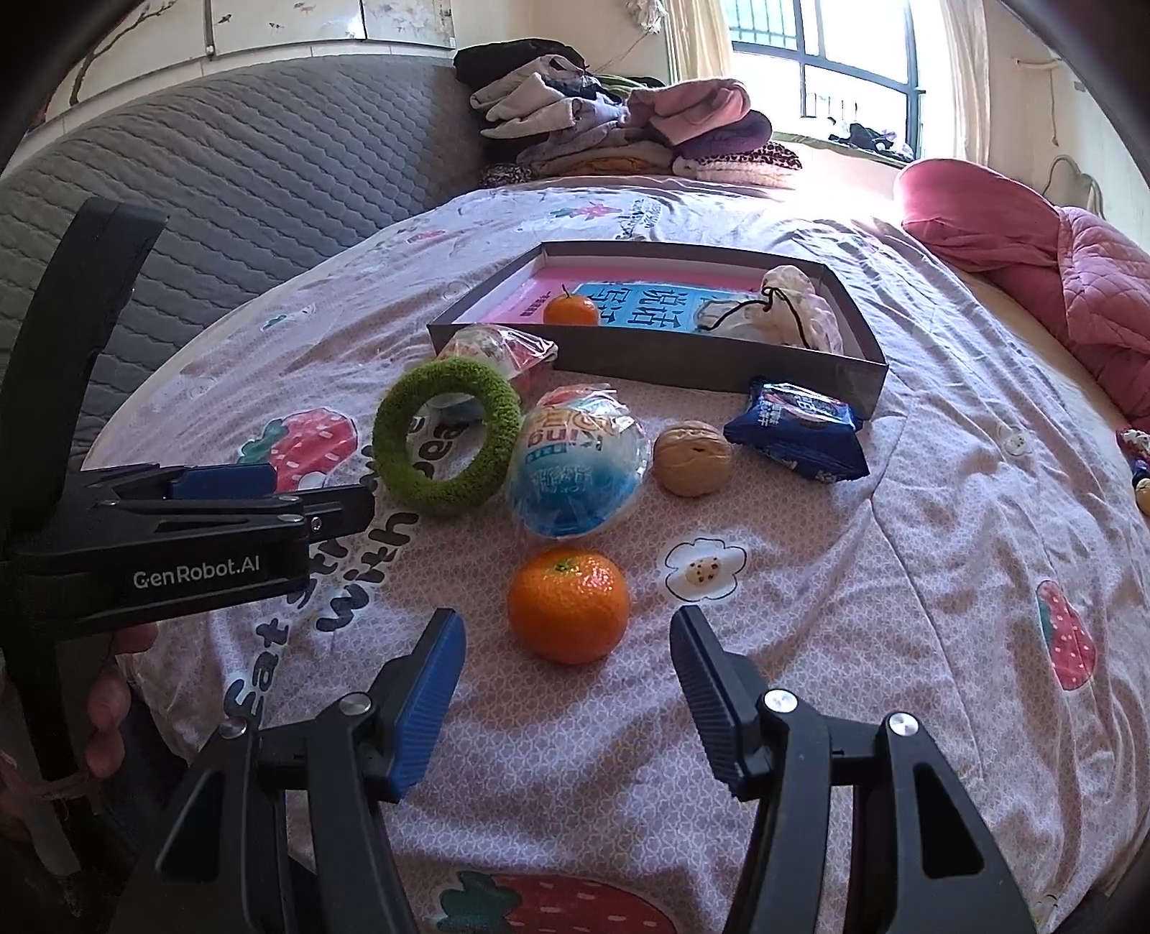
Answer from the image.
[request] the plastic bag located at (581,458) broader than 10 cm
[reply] Nope.
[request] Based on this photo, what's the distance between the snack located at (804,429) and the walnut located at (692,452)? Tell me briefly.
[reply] About 5.4 cm, straight-line.
